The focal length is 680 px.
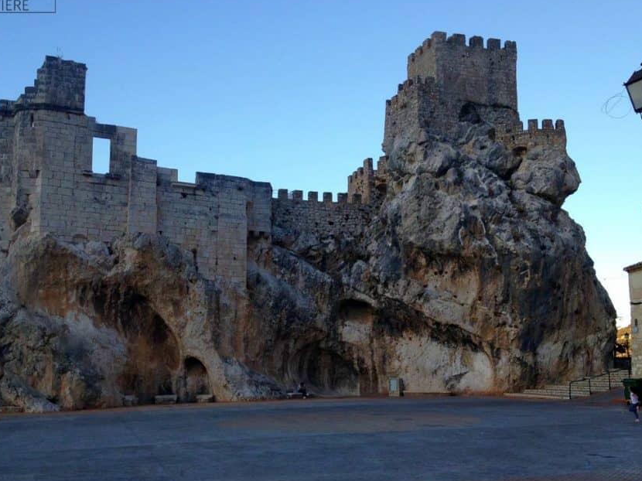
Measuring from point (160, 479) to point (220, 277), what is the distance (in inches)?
811

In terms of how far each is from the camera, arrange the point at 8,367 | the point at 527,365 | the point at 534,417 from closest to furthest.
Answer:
the point at 534,417 → the point at 8,367 → the point at 527,365

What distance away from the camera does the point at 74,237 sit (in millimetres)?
28153

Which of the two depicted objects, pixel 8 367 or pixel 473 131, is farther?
pixel 473 131

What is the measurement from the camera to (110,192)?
29.3m

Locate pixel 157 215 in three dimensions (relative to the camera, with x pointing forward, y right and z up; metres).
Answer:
(30.15, -7.34, 1.13)

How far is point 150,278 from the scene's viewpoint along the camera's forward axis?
1125 inches

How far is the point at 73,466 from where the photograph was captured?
11.6 metres

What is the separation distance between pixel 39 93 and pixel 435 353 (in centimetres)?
2144

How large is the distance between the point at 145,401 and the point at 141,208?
8429mm

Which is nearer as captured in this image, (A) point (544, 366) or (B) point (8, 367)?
(B) point (8, 367)

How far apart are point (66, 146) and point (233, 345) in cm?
1122

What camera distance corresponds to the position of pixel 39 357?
83.3 feet

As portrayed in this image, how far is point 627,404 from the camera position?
23.6 meters

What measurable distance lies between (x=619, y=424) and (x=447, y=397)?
12.3m

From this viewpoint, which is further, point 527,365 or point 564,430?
point 527,365

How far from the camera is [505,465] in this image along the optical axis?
11353 mm

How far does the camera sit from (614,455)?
12320 millimetres

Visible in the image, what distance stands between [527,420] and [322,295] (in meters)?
15.1

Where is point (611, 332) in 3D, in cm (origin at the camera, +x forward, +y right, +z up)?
(3168, 1348, -427)

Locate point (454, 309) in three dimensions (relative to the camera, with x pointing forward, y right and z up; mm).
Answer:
(31312, 6156, -3204)

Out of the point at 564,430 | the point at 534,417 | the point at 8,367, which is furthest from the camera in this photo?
the point at 8,367

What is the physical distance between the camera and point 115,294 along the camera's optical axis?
2845 cm
